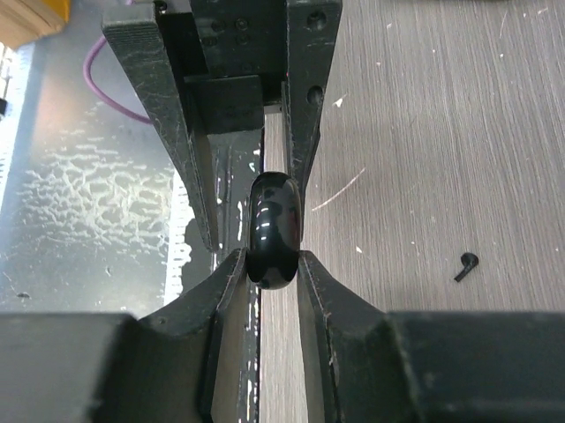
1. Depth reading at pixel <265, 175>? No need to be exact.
0.15 m
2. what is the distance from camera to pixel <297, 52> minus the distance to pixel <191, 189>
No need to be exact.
-0.03 m
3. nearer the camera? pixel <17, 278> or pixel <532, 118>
pixel <532, 118>
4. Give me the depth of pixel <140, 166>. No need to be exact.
0.51 m
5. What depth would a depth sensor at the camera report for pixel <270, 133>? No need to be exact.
0.46 m
